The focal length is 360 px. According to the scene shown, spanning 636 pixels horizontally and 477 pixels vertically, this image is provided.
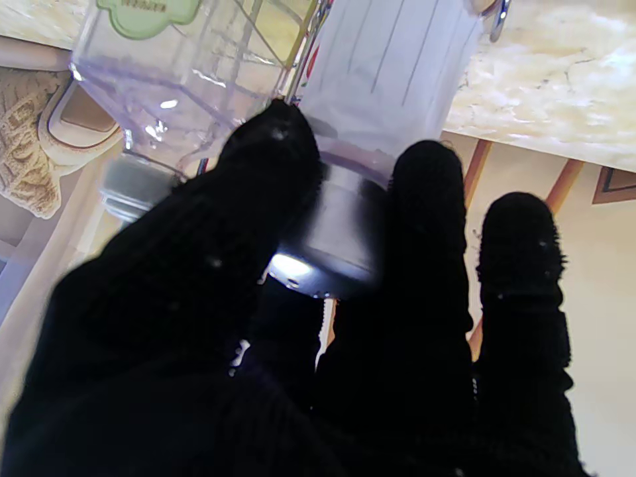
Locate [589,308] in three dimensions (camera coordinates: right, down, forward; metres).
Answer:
(0.198, 0.051, 0.251)

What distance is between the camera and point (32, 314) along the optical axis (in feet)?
1.183

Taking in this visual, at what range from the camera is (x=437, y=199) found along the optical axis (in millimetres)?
94

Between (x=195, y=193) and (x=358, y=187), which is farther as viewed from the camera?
(x=358, y=187)

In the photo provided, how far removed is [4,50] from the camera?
46.9 cm

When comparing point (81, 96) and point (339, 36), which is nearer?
point (339, 36)

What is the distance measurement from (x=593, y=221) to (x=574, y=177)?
3.7cm

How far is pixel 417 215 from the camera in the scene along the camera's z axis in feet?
0.308

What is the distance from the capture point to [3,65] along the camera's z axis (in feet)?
1.515

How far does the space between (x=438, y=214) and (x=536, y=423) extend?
0.059 m

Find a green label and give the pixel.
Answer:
(145, 16)

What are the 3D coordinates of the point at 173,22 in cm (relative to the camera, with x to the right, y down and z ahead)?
(-3.5, -5.3, 9.1)

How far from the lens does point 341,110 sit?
0.104 m

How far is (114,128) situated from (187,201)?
389mm

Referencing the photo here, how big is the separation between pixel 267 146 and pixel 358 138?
3.2cm

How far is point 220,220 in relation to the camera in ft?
0.218

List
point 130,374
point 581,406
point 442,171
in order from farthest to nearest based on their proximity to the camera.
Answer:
1. point 581,406
2. point 442,171
3. point 130,374

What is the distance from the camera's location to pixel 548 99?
0.663ft

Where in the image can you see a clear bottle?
[373, 73]
